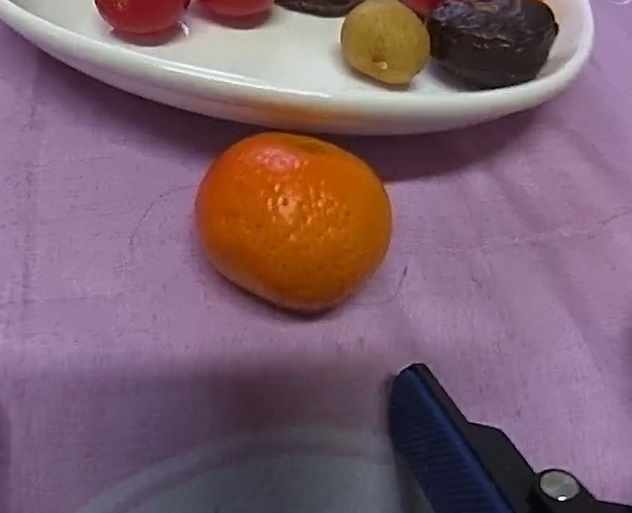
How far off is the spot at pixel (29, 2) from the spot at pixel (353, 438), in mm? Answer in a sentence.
The spot at pixel (29, 2) lies at a distance from the spot at pixel (353, 438) of about 165 millimetres.

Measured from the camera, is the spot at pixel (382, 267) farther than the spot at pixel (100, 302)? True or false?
true

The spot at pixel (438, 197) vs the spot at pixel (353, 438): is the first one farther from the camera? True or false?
true

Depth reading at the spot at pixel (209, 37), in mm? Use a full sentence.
The distance between the camera and the spot at pixel (209, 37) comes out to 167 millimetres.

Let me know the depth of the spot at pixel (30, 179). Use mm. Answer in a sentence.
The spot at pixel (30, 179) lies at roughly 132 millimetres from the camera.

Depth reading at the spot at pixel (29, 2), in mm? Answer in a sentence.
Relative to the camera, the spot at pixel (29, 2) sits at a depth of 151 millimetres.

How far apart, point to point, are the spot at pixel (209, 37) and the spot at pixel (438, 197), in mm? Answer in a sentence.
The 3D distance between the spot at pixel (209, 37) and the spot at pixel (438, 197) comes to 89 millimetres.

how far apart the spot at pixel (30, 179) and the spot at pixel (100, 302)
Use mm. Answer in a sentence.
The spot at pixel (30, 179) and the spot at pixel (100, 302) are 42 millimetres apart.

